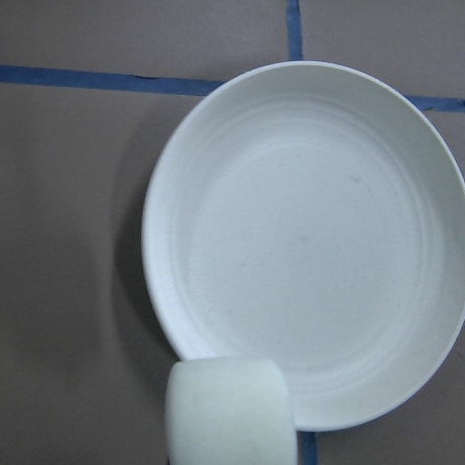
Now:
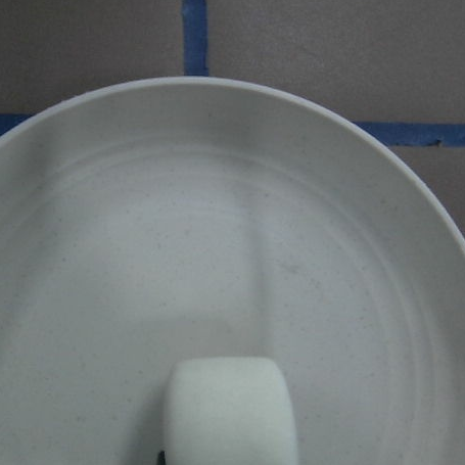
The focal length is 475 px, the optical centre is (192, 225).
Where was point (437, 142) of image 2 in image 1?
[431, 108]
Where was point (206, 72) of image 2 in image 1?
[303, 58]
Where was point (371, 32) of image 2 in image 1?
[395, 38]
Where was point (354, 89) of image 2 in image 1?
[386, 73]
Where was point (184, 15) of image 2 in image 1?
[288, 20]
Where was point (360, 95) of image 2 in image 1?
[389, 77]
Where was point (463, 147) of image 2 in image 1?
[445, 111]
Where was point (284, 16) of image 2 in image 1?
[346, 25]
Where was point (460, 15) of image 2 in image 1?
[443, 31]
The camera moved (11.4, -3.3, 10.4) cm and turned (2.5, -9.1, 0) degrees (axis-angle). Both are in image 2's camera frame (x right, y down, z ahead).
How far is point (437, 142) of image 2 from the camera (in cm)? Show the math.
In image 1: (431, 108)
Lens distortion: small
Corrected for the turn = (431, 108) rotated by (-2.5, 9.1, 0) degrees = (531, 119)
Disparity in x = 531 − 437 = 94 px
Pixels from centre = 531 − 192 = 339 px
Depth = (focal length × move right − pixels from centre × move ahead) ÷ disparity = (475 × 11.4 − 339 × 10.4) ÷ 94 = (5415 − 3525.6) ÷ 94 = 1889.4 ÷ 94 = 20.1 cm
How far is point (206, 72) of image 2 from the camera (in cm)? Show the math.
In image 1: (303, 58)
Lens distortion: small
Corrected for the turn = (303, 58) rotated by (-2.5, 9.1, 0) degrees = (384, 73)
Disparity in x = 384 − 206 = 178 px
Pixels from centre = 384 − 192 = 192 px
Depth = (focal length × move right − pixels from centre × move ahead) ÷ disparity = (475 × 11.4 − 192 × 10.4) ÷ 178 = (5415 − 1996.8) ÷ 178 = 3418.2 ÷ 178 = 19.2 cm
